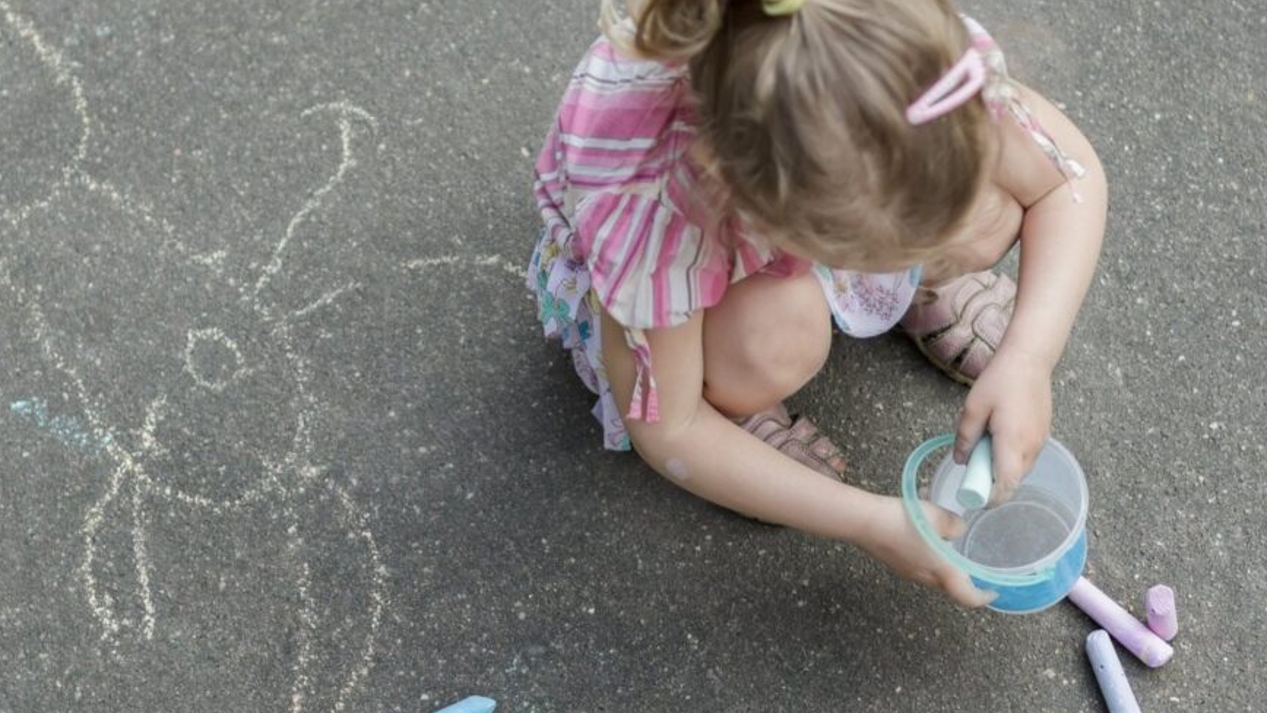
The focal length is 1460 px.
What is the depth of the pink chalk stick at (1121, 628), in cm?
166.9
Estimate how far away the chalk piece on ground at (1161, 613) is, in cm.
166.5
